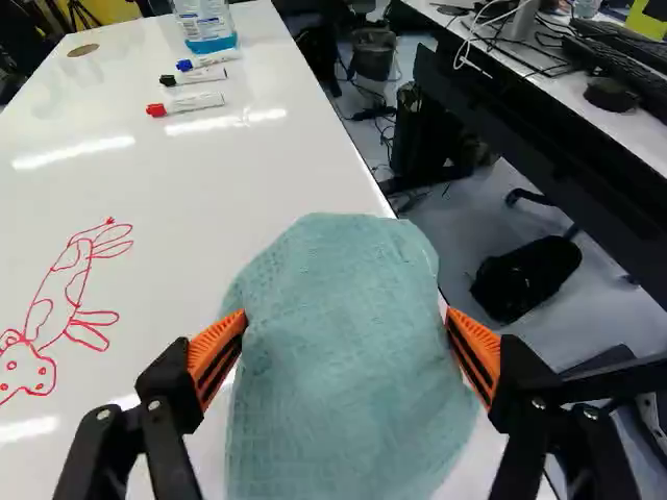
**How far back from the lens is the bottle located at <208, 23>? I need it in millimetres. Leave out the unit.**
494

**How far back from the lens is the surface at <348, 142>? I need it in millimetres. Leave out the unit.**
358

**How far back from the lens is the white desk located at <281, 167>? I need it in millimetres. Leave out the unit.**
330

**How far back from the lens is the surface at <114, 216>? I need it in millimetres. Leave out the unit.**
285

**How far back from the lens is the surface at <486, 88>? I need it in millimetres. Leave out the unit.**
570

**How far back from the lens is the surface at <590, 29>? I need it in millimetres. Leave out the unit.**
561

